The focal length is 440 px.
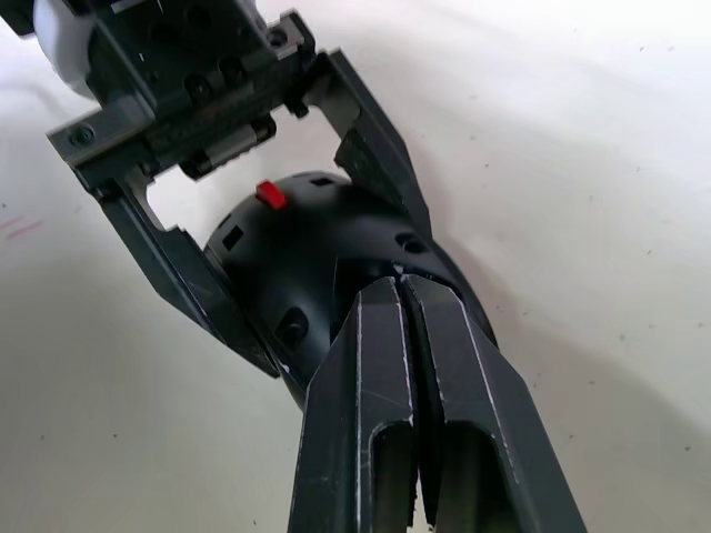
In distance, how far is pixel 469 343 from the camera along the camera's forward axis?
0.069 metres

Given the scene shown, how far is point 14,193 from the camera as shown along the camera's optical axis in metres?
0.200

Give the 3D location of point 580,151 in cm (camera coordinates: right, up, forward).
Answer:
(8.3, 4.2, 15.4)

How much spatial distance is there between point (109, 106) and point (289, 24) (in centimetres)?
6.0

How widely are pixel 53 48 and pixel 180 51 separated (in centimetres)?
3.6

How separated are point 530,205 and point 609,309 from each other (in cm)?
4.3

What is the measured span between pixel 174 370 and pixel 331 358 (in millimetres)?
83

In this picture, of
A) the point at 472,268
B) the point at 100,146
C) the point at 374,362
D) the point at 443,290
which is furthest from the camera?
the point at 472,268

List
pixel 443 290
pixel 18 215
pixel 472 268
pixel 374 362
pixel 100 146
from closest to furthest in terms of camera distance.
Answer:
pixel 374 362 < pixel 443 290 < pixel 100 146 < pixel 472 268 < pixel 18 215

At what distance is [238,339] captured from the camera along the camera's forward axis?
0.377ft

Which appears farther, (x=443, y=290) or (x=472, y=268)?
(x=472, y=268)

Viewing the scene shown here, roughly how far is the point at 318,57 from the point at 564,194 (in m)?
0.095

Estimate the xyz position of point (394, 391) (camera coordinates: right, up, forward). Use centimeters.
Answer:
(0.6, -1.8, 6.1)

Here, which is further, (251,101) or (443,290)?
(251,101)

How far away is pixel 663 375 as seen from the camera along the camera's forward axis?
107 mm

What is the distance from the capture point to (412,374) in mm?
64

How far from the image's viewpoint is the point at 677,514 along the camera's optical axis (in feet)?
0.298

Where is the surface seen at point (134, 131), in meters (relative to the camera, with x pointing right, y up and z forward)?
(-0.059, 0.036, 0.115)

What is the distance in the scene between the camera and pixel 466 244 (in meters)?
0.140

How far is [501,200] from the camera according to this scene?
0.148m

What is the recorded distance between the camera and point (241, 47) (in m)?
0.119

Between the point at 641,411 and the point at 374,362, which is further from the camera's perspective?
the point at 641,411

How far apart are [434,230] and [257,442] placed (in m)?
0.086
